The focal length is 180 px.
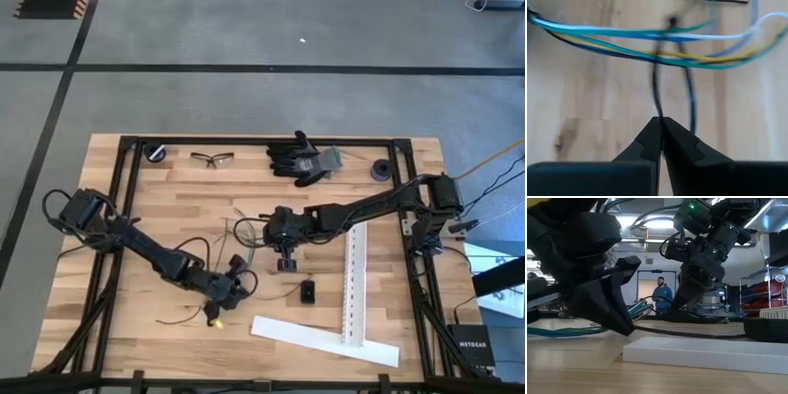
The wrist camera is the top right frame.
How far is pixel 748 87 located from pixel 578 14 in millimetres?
171

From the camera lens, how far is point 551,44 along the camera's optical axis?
15.3cm

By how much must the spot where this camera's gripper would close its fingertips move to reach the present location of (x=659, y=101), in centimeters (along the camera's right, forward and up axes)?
(-0.1, 4.1, 1.5)

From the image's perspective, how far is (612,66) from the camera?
0.154m

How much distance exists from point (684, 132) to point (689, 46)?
10.6 cm

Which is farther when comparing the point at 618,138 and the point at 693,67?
the point at 693,67

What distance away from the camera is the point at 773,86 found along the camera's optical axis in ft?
0.540

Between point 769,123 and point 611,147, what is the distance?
13.4cm

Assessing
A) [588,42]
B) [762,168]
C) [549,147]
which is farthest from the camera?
[588,42]

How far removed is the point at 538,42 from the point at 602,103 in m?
0.084

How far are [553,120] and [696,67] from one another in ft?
0.429

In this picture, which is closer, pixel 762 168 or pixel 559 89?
pixel 762 168

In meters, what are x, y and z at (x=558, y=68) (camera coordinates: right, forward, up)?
(-0.087, 0.148, 0.026)

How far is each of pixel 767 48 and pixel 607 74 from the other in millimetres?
152

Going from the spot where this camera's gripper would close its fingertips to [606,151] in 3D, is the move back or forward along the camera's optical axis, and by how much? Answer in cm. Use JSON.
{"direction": "forward", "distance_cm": 2.7}

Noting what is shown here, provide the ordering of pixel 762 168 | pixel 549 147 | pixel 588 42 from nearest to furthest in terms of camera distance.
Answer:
pixel 762 168
pixel 549 147
pixel 588 42

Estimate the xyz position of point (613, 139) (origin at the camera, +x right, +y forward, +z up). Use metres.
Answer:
(-0.035, 0.140, -0.033)

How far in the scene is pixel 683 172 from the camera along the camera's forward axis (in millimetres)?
68

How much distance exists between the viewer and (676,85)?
15.6cm

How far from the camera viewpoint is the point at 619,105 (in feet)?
0.480

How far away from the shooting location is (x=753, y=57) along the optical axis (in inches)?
6.67

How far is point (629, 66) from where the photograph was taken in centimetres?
15.6

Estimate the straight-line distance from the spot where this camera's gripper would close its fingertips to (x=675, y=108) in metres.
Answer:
0.044

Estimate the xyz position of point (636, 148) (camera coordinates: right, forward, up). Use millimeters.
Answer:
(-8, 67, -19)

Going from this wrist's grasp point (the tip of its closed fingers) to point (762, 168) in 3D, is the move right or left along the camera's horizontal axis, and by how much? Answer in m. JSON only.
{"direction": "right", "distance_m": 0.018}

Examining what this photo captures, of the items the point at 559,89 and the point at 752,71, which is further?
the point at 752,71

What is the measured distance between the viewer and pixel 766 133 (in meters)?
0.153
